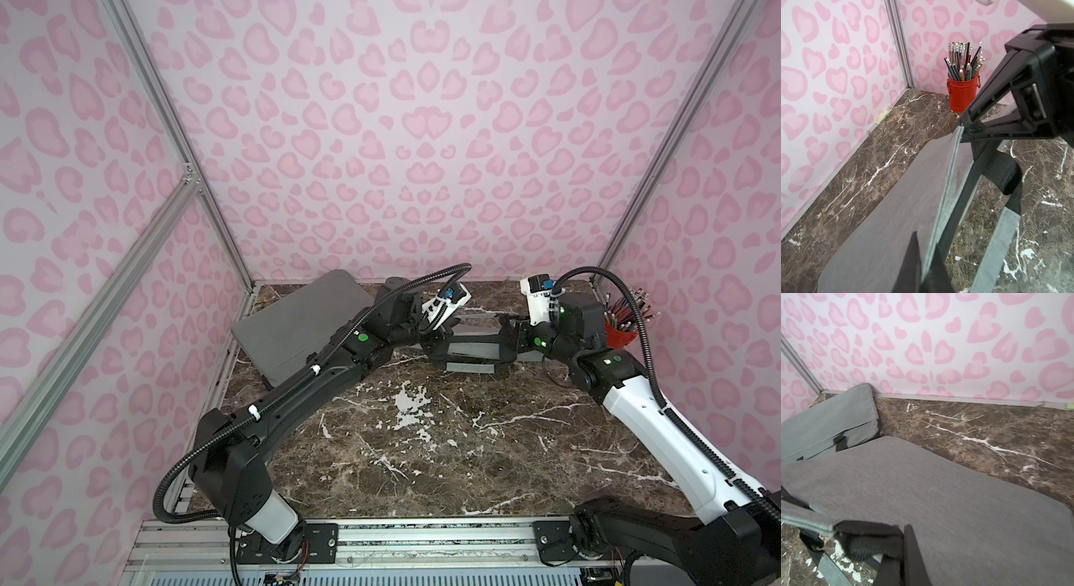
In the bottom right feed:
Question: What is the distance between the camera and point [868, 372]?
A) 121.8 centimeters
B) 58.6 centimeters
Answer: B

Question: Please determine how far apart point [937, 401] and point [809, 569] are.
A) 29.8 centimeters
B) 52.6 centimeters
Answer: B

Question: Could you estimate how far point [809, 569] is from the camera?
A) 32.3 centimeters
B) 49.3 centimeters
C) 75.4 centimeters
D) 115.2 centimeters
Answer: A

Question: Which is more close to camera, point [937, 401] or point [896, 305]?
A) point [896, 305]
B) point [937, 401]
Answer: A

